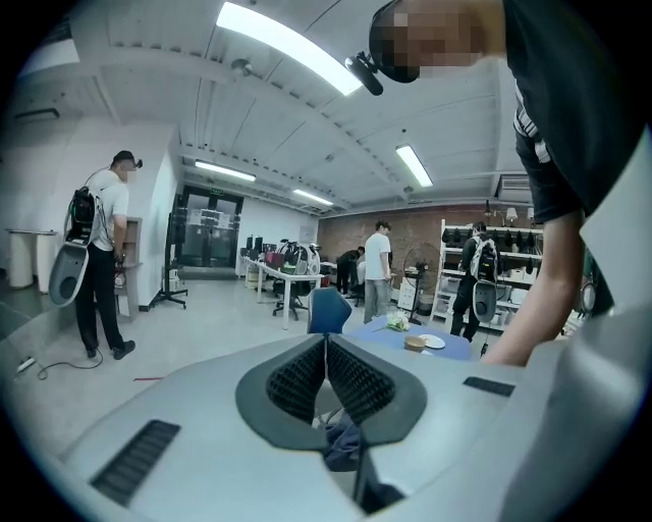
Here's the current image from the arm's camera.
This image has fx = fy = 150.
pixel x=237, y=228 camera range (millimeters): 4734
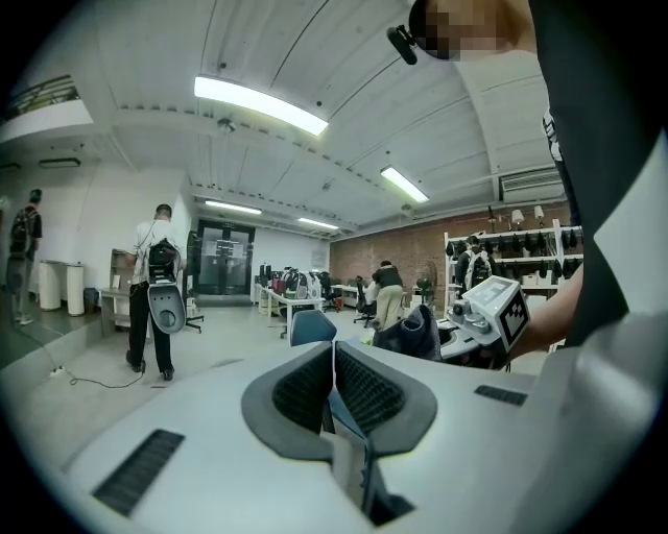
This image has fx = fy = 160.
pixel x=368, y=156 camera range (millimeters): 2175
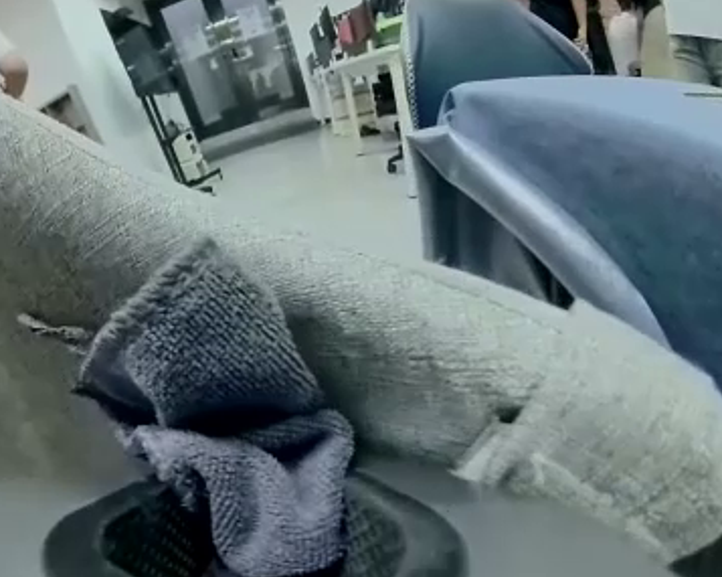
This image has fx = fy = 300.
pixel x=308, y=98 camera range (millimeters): 4363
